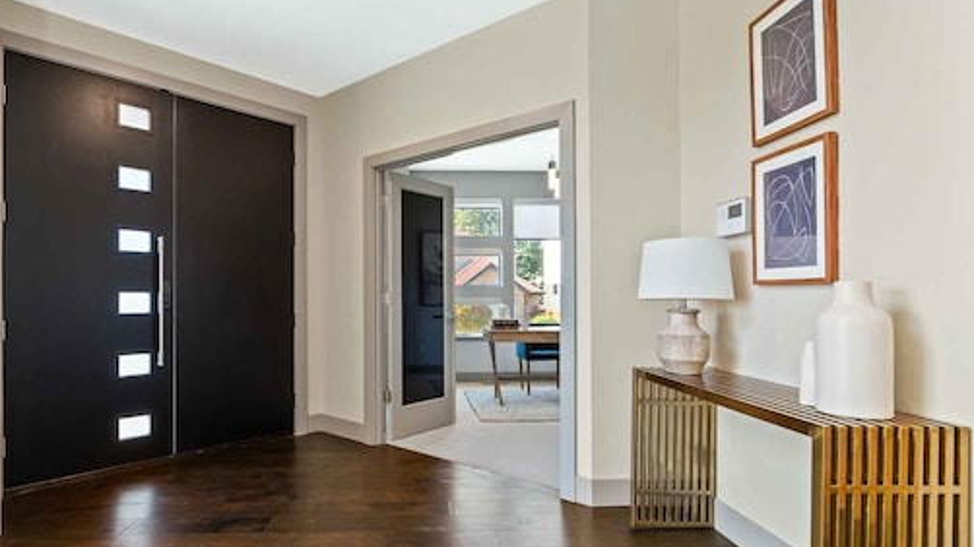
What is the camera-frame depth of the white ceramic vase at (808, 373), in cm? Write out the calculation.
Opposite edges: (807, 340), (807, 406)
Actual span parallel to the image plane: about 21.0 cm
Apparent span = 406 - 340 = 66 px
Focal length: about 540 px
Distance = focal length * actual span / apparent span = 540 * 21.0 / 66 = 171.8 cm
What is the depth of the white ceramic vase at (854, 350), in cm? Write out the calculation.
Opposite edges: (855, 281), (855, 419)
Actual span parallel to the image plane: about 38.5 cm
Apparent span = 419 - 281 = 138 px
Distance = focal length * actual span / apparent span = 540 * 38.5 / 138 = 150.7 cm
